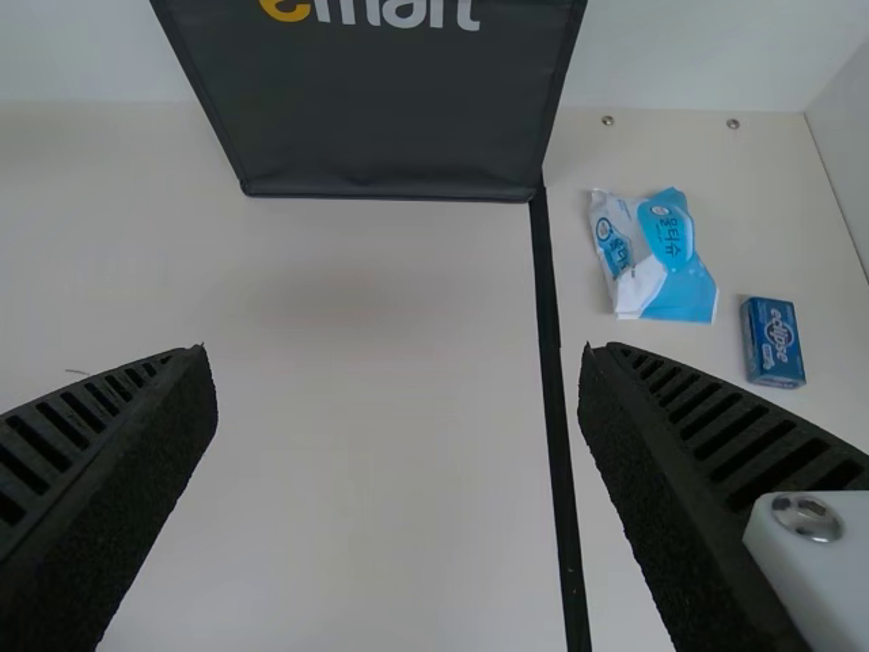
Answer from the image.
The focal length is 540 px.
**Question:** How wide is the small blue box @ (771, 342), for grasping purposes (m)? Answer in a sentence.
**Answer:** The physical width of the small blue box @ (771, 342) comes out to 0.043 m.

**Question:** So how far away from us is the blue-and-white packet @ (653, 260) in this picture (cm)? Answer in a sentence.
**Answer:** From the viewpoint of this photo, the blue-and-white packet @ (653, 260) is 44.1 cm away.

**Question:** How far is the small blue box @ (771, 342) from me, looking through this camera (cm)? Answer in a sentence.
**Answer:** The small blue box @ (771, 342) lies at roughly 45.5 cm from the camera.

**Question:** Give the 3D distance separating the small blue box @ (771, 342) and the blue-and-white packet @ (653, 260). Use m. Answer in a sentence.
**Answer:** Measured point to point, the small blue box @ (771, 342) and the blue-and-white packet @ (653, 260) are 0.130 m apart.

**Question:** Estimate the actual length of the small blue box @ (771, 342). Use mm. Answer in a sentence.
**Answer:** The longest visible dimension of the small blue box @ (771, 342) is 81 mm.

